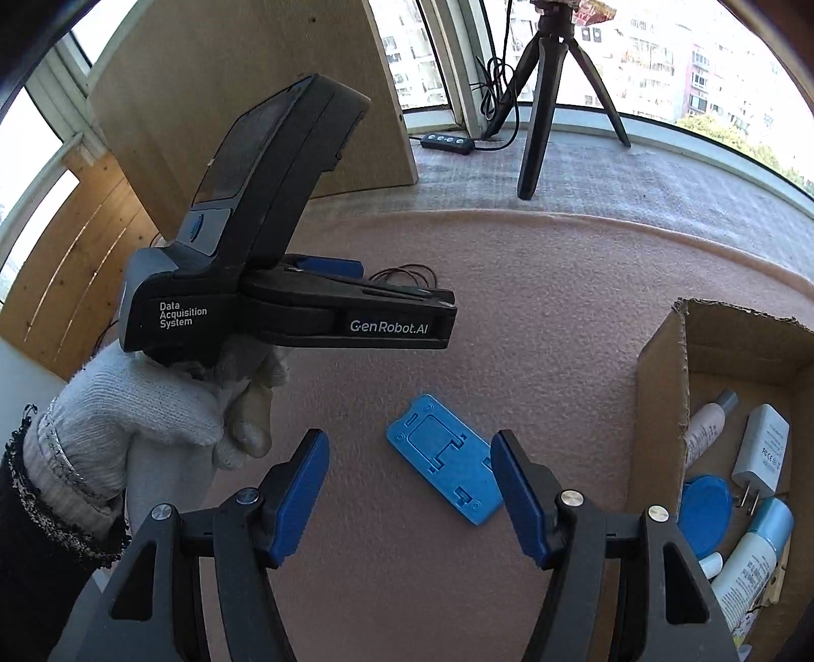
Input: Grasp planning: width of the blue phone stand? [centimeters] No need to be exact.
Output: approximately 4 centimeters
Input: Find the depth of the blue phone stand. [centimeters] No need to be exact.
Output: approximately 16 centimeters
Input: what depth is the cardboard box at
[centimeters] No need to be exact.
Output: approximately 11 centimeters
